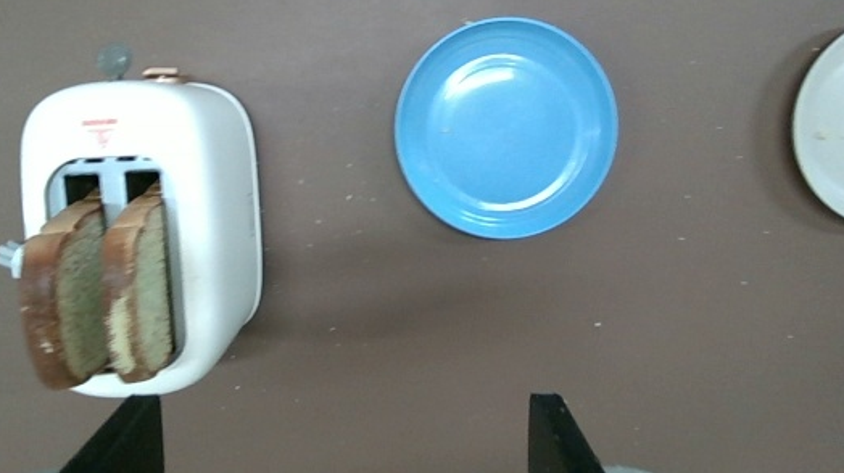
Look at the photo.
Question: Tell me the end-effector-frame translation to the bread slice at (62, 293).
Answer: 18.0 cm to the left, then 2.5 cm down, then 19.5 cm forward

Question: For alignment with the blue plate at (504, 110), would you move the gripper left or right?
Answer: right

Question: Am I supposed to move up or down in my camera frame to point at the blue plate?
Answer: up

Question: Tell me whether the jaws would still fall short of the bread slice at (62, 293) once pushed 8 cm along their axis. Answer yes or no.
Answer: yes

